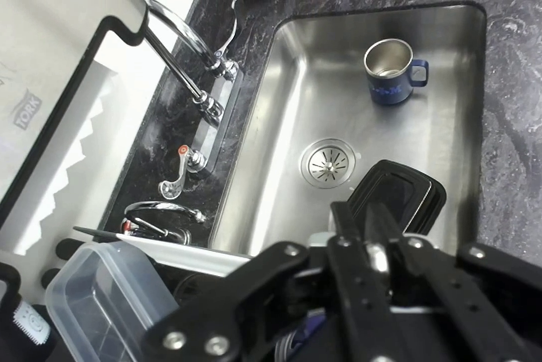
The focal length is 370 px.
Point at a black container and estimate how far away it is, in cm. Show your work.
Position in the image: (400, 191)
Edges: (358, 184), (433, 224)
Apparent size = √((433 - 358)² + (224 - 184)²) = 85 px
Actual size ≈ 15.3 cm
Depth = focal length × actual size / apparent size = 370 × 15.3 / 85 = 66.6 cm
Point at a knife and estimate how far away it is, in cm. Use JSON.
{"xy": [378, 258], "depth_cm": 12.9}
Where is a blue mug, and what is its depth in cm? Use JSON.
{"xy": [390, 85], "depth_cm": 73.3}
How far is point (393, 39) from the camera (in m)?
0.74
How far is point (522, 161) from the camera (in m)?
0.52
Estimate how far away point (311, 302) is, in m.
0.12
